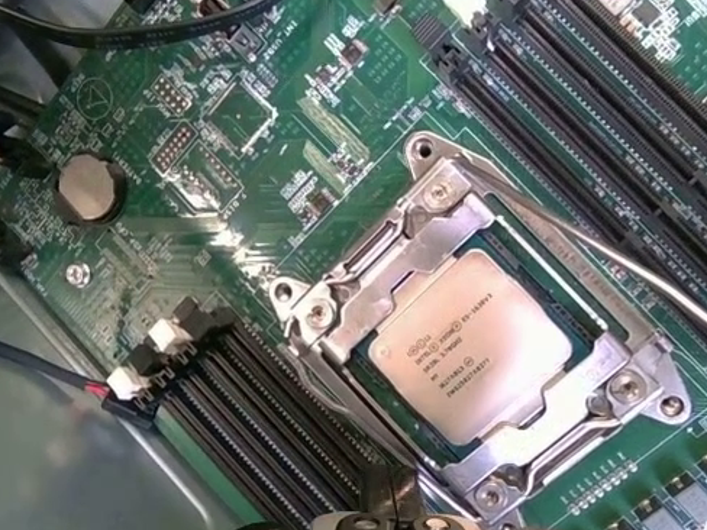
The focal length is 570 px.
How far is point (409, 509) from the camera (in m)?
0.125
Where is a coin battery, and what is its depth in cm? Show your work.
Pixel: (89, 188)
Edge pixels: (59, 173), (122, 205)
Size in the image = sqrt((122 - 59)^2 + (205 - 173)^2) = 71 px
True size ≈ 2.2 cm
Depth = focal length * true size / size in the image = 570 * 2.2 / 71 = 17.7 cm
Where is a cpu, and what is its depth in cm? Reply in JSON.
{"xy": [481, 343], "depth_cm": 15.0}
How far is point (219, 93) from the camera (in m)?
0.165
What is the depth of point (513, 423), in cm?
15.1
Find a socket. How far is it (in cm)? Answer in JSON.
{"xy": [329, 290], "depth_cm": 16.0}
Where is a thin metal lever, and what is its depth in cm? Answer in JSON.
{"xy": [684, 301], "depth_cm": 12.4}
